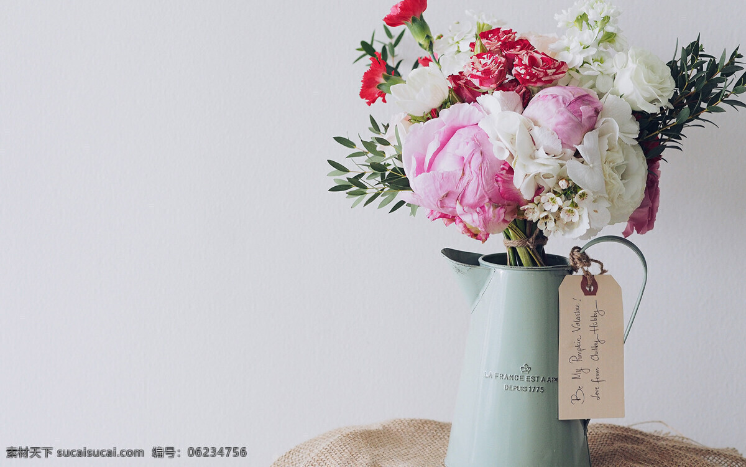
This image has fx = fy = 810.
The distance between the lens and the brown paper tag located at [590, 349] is 70.1 cm.
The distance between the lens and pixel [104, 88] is 95.1 cm.
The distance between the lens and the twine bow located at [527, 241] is 70.2 cm.
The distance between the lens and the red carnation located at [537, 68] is 65.0 cm.
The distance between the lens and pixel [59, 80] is 95.3 cm.
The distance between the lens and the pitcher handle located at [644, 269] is 74.8 cm.
